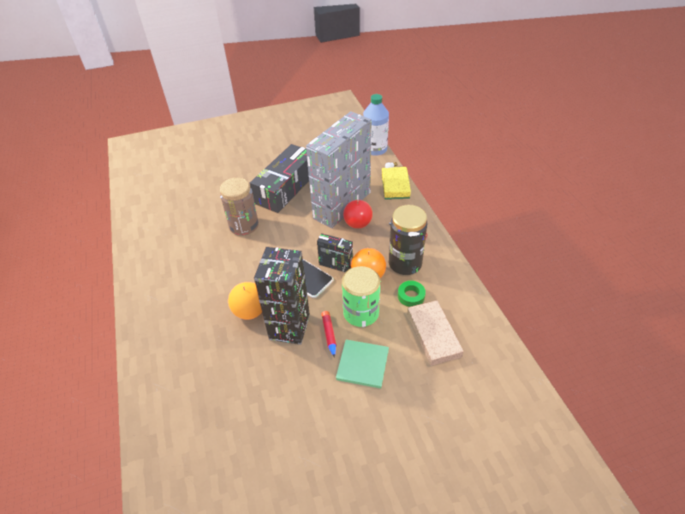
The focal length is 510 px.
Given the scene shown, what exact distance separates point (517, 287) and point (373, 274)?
134.4 centimetres

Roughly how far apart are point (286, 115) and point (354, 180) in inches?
18.99

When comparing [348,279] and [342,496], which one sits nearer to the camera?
[342,496]

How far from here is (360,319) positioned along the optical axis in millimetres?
1011

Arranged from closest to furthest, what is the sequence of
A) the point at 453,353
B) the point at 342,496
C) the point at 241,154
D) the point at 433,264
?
the point at 342,496 < the point at 453,353 < the point at 433,264 < the point at 241,154

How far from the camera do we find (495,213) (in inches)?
96.34

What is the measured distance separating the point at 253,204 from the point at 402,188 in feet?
1.239

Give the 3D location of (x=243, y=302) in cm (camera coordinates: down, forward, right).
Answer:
(9.1, 100.6, -19.6)

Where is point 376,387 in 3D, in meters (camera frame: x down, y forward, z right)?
(0.242, 0.942, 0.063)

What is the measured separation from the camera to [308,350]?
1.000 m

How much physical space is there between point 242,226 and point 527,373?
691mm

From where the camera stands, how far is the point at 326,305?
3.523 ft

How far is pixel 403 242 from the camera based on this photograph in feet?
3.423

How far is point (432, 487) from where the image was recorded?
0.821 m

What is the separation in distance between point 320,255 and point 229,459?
0.457 metres

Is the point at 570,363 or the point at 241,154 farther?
the point at 570,363

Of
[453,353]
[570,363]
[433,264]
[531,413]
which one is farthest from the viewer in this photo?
[570,363]

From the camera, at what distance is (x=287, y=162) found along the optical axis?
1.295m

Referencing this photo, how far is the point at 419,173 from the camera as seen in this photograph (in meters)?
2.669

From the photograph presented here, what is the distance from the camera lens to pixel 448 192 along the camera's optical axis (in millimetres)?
2562

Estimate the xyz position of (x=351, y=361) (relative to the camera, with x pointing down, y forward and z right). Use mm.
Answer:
(200, 970, 17)

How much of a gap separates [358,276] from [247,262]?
307mm
